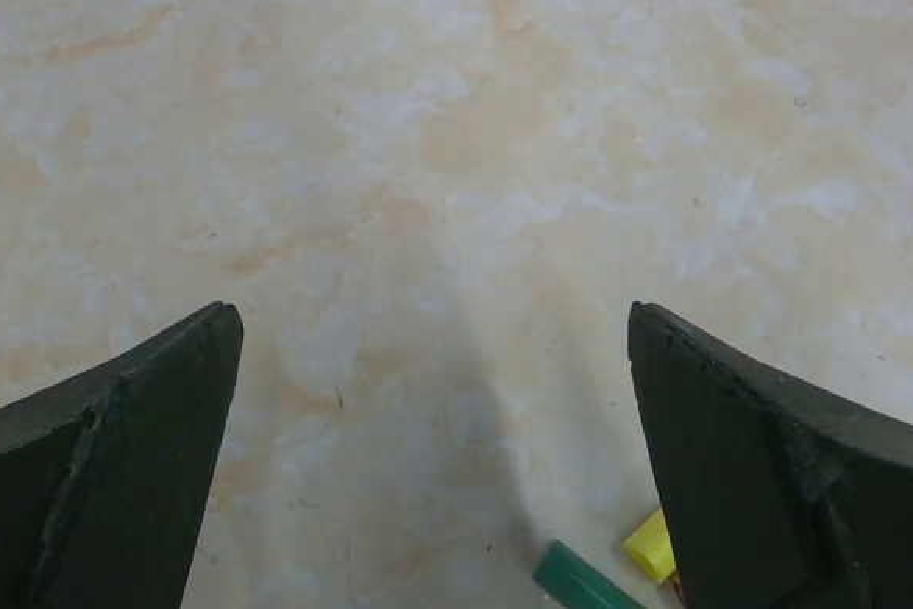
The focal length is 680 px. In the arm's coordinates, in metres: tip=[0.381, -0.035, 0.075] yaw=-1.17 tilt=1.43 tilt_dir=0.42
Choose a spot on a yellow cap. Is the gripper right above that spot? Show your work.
Yellow cap: pixel (650, 547)
Where the gripper would land: (449, 409)
Offset right in the picture ≈ 0.052 m
Offset up in the picture ≈ -0.038 m
Picture right, in the arm's axes = (cos(yaw), sin(yaw)) = (cos(-1.17), sin(-1.17)) = (0.390, -0.921)
Picture up, in the arm's axes = (-sin(yaw), cos(yaw)) = (0.921, 0.390)
Move = offset right × picture right + offset up × picture up = 0.052 × (0.390, -0.921) + (-0.038) × (0.921, 0.390) = (-0.015, -0.063) m
Target = tip + move = (0.381, -0.035) + (-0.015, -0.063) = (0.366, -0.098) m
Length of the move = √((-0.015)² + (-0.063)²) = 0.065 m
Lined up (within 0.02 m)? 0.065 ≥ 0.02, so no
